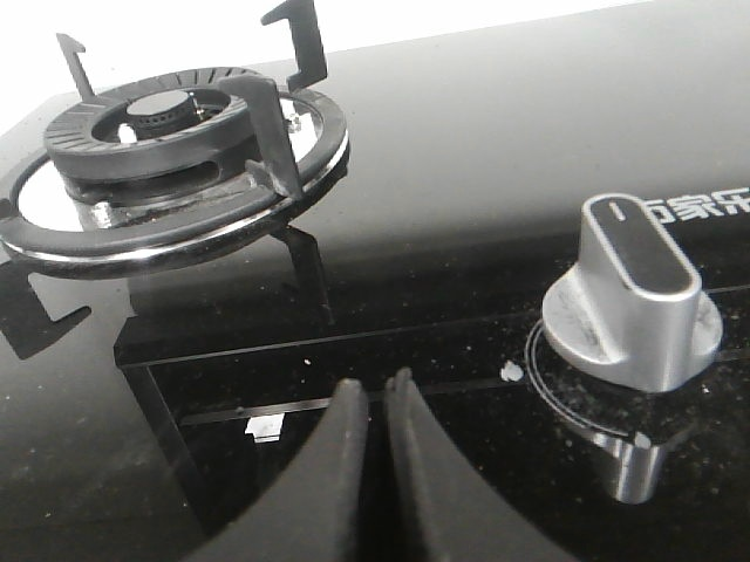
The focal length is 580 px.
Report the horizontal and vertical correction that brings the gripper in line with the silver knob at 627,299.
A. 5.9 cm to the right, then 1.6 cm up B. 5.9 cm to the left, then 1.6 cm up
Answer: A. 5.9 cm to the right, then 1.6 cm up
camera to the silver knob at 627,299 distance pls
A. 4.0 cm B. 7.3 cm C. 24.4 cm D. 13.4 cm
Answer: D. 13.4 cm
